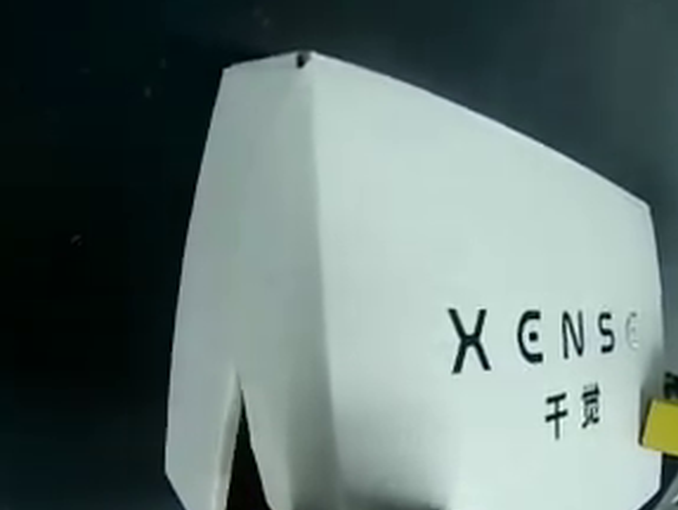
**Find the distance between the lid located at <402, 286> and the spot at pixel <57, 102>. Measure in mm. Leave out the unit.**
99

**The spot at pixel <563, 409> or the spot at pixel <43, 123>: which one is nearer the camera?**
spot at pixel <43, 123>

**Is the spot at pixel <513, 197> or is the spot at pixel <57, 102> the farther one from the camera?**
spot at pixel <513, 197>

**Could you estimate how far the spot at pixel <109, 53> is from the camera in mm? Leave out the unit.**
114

